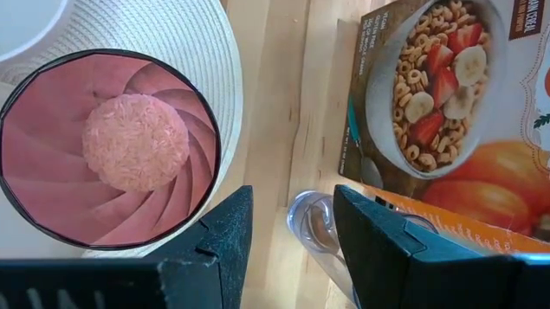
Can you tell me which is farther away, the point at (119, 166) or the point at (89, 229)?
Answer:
point at (119, 166)
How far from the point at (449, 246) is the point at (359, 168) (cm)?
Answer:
25.6
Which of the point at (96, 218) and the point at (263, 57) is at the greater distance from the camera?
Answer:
point at (263, 57)
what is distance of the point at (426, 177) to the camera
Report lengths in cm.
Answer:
24.2
